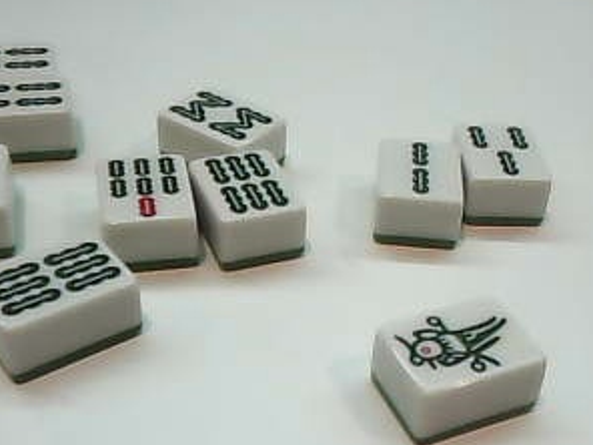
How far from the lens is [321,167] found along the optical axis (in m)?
0.389

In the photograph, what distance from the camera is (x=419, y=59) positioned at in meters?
0.479

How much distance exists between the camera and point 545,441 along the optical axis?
0.265 metres

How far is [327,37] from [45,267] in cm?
25.4

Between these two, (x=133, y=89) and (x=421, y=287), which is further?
(x=133, y=89)

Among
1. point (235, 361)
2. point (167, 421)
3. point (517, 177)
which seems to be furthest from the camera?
point (517, 177)

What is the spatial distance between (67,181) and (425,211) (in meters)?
0.145

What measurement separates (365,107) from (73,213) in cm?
15.1

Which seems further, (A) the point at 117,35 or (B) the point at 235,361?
(A) the point at 117,35

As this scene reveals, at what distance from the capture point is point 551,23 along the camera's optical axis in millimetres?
525

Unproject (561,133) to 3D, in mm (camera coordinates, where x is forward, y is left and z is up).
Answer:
(420, -124, 42)

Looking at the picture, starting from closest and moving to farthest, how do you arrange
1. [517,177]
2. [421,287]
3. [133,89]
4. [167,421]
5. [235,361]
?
[167,421]
[235,361]
[421,287]
[517,177]
[133,89]

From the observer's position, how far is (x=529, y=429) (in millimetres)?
269

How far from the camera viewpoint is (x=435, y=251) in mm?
342

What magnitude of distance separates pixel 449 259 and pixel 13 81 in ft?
0.644

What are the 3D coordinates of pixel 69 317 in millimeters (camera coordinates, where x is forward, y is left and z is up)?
(278, 68, -29)

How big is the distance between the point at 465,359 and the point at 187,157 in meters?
0.161

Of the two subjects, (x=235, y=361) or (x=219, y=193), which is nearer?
(x=235, y=361)

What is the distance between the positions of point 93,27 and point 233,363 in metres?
0.266

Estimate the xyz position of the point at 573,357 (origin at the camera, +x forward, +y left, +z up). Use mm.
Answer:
(296, -92, -45)

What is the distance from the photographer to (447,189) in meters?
0.337

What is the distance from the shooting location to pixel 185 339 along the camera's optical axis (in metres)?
0.297

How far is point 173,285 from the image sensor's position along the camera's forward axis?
1.049 ft
